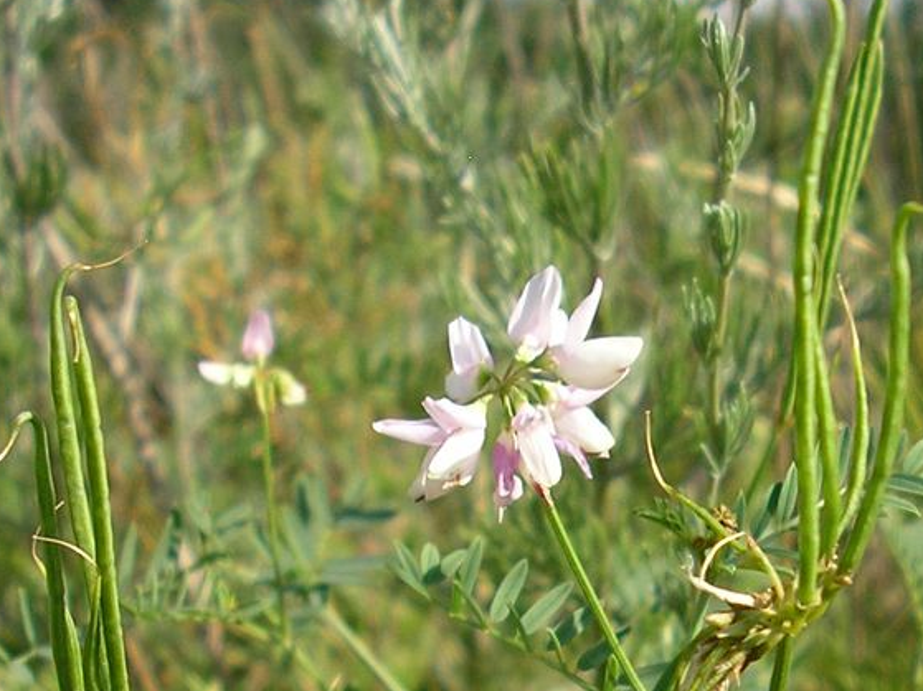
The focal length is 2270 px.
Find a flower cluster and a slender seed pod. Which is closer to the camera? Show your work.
Flower cluster: pixel (520, 398), depth ~ 23.4 cm
Slender seed pod: pixel (808, 305), depth ~ 20.1 cm
Comparison: 20.1 < 23.4
Answer: slender seed pod
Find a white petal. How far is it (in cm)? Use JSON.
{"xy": [537, 314], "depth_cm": 23.1}
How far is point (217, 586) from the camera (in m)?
0.293
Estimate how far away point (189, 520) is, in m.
0.300
